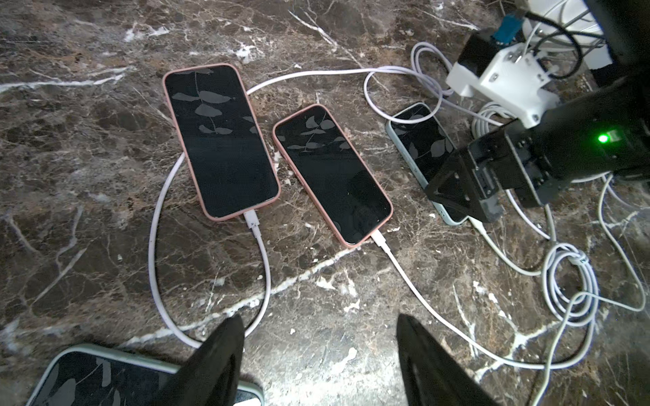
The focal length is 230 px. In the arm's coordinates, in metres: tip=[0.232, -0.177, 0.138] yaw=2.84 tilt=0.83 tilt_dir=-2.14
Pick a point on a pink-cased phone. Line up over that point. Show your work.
Pink-cased phone: pixel (308, 189)
Going straight down, the gripper lands at: (282, 300)
Error right in the image ≈ 0.022 m
Error up in the image ≈ 0.102 m
Image right, in the arm's axes = (cos(yaw), sin(yaw)) = (cos(2.84), sin(2.84)) = (-0.955, 0.297)
Image up, in the arm's axes = (-sin(yaw), cos(yaw)) = (-0.297, -0.955)
Move = error right × image right + error up × image up = 0.022 × (-0.955, 0.297) + 0.102 × (-0.297, -0.955) = (-0.051, -0.091) m
Target = tip + move = (0.232, -0.177) + (-0.051, -0.091) = (0.181, -0.268) m
Length of the move = √((-0.051)² + (-0.091)²) = 0.104 m
Lined up already (within 0.02 m)? 0.104 ≥ 0.02, so no
